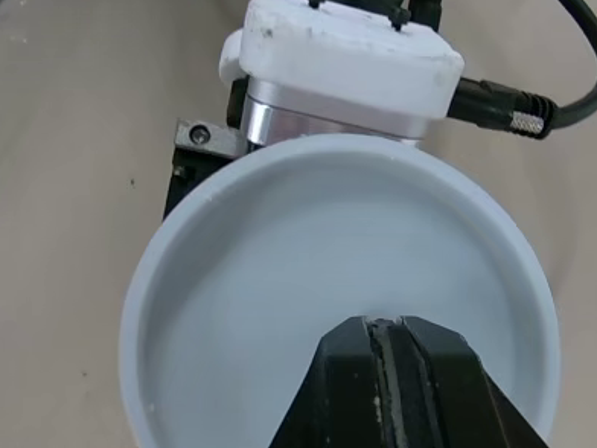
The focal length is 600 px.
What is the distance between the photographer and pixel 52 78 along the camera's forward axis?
0.762 ft

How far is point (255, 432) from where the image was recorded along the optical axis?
0.332 feet

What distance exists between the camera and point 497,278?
0.327ft

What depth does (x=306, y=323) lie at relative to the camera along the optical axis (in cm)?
10.4

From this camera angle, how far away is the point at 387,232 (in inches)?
4.08

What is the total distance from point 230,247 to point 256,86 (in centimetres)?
3.8

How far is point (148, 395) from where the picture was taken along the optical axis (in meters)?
0.097

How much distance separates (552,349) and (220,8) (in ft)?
0.645

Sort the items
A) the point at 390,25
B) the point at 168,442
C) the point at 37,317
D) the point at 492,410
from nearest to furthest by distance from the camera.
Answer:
1. the point at 492,410
2. the point at 168,442
3. the point at 390,25
4. the point at 37,317

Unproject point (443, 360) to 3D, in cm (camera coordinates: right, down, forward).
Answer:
(1.8, 1.6, 7.0)

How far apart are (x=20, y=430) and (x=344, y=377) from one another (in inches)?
7.32

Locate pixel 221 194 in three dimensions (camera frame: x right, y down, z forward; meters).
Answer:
(-0.012, -0.005, 0.097)

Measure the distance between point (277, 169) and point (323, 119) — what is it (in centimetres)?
2.8

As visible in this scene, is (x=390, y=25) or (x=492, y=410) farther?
(x=390, y=25)

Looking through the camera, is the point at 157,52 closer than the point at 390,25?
No

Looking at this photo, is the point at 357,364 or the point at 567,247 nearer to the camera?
the point at 357,364

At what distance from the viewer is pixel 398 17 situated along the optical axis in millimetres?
163

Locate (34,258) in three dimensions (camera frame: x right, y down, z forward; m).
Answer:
(-0.095, 0.013, 0.221)

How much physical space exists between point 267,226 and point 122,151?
0.473 feet

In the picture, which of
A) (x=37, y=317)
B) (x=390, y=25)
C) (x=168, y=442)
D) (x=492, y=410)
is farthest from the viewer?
(x=37, y=317)

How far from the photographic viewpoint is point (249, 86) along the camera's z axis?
4.97 inches

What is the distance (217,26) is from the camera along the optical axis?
0.243 metres

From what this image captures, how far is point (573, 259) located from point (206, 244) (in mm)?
198
